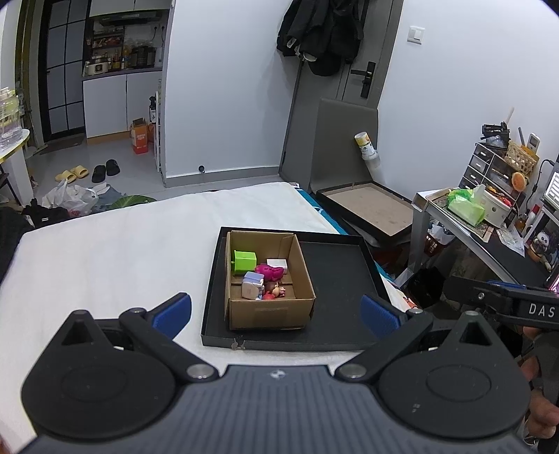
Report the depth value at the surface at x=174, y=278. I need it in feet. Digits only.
1.9

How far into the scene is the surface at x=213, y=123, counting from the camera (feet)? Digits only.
5.4

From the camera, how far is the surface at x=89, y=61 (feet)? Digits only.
5.6

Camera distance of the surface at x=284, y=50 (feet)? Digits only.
4.6

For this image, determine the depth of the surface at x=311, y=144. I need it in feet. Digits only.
5.6

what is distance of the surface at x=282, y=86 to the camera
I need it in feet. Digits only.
5.5

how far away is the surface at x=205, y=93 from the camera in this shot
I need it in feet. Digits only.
4.8

